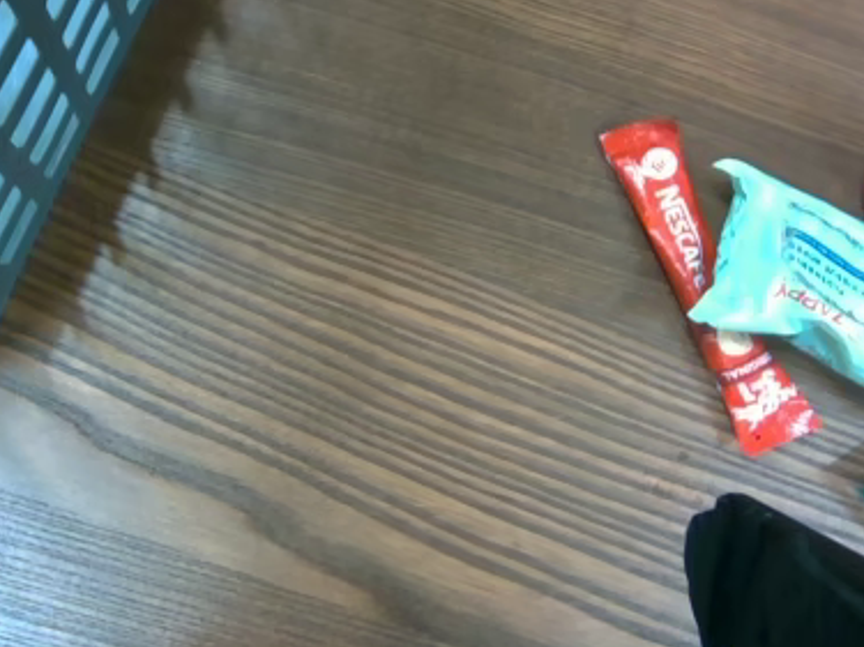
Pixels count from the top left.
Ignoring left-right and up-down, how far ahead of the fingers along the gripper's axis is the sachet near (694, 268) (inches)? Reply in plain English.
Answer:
Depth-wise, along the approach, the sachet near (694, 268) lies in front of the fingers by 9 inches.
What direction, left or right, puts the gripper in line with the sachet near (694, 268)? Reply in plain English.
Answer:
In this image, the sachet near (694, 268) sits on the gripper's right.
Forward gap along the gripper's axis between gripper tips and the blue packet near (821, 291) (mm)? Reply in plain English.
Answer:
In the gripper's forward direction, the gap from the tips to the blue packet near (821, 291) measures 199 millimeters.
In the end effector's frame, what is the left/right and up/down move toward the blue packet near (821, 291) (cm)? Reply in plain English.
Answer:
Aligning the claw with the blue packet near (821, 291) in the gripper's own frame takes 19 centimeters to the right and 7 centimeters down.
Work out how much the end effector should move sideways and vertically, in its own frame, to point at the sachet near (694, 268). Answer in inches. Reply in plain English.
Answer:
In gripper coordinates, pointing the fingers straight at the sachet near (694, 268) calls for a shift of 6 inches to the right and 3 inches down.
